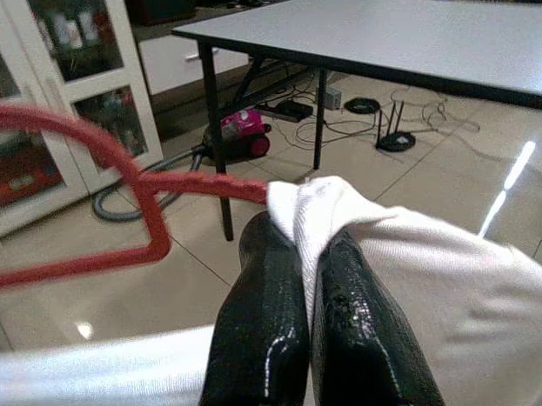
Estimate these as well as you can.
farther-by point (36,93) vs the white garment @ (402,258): 104.6 centimeters.
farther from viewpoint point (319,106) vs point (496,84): Point (319,106).
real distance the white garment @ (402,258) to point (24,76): 137.4 centimeters.
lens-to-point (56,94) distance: 118.9 centimeters.
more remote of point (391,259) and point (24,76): Point (24,76).
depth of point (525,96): 48.3 centimeters.
